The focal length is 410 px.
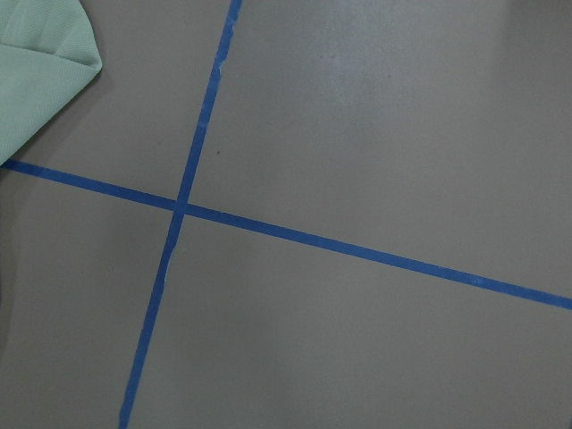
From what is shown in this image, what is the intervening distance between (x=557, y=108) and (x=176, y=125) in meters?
0.358

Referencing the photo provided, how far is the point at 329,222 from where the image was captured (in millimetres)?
380

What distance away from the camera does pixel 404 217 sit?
382 mm

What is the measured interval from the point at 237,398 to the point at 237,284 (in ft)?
0.334

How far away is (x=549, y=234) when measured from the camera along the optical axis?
15.16 inches

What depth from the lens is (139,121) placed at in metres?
0.380

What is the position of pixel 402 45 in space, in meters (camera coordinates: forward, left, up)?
(0.388, -0.108, 0.158)

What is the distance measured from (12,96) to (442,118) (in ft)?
1.300

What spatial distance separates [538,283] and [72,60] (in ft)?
1.568

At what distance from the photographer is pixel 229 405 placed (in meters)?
0.372

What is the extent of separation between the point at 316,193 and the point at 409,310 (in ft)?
0.451

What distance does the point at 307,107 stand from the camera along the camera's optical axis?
0.383 m

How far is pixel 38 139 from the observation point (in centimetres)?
37.7

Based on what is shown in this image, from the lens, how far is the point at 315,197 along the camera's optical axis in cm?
38.1

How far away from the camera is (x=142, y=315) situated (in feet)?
1.223

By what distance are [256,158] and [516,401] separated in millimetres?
328

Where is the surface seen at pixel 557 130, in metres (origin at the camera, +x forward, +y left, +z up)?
(0.388, -0.255, 0.078)

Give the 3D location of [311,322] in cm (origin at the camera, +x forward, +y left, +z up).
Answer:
(37.7, -2.2, -9.9)
